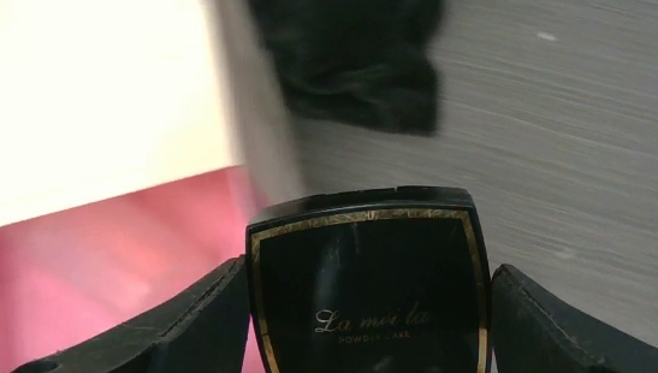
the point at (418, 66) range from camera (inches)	18
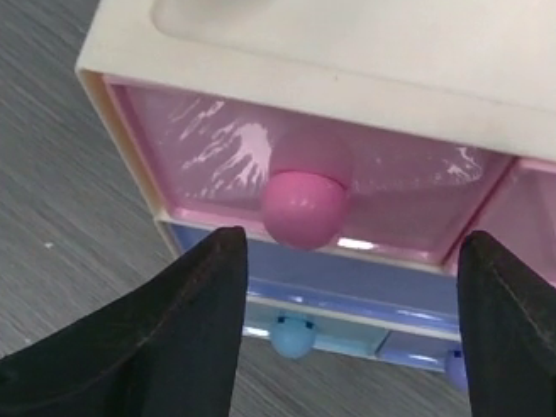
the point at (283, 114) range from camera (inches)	5
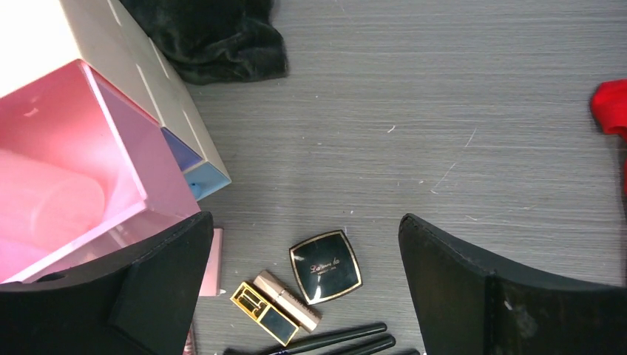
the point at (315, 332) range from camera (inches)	13
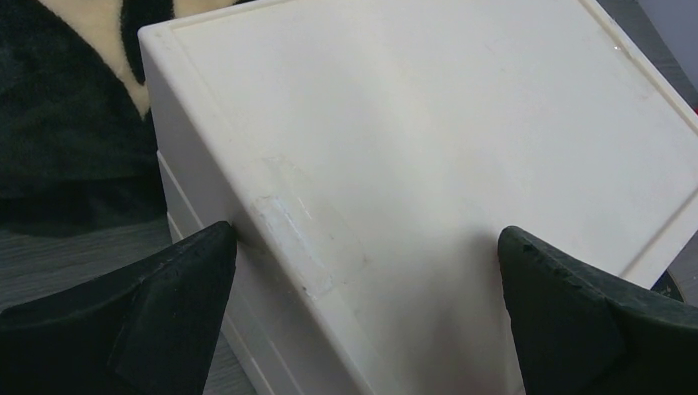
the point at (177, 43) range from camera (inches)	6
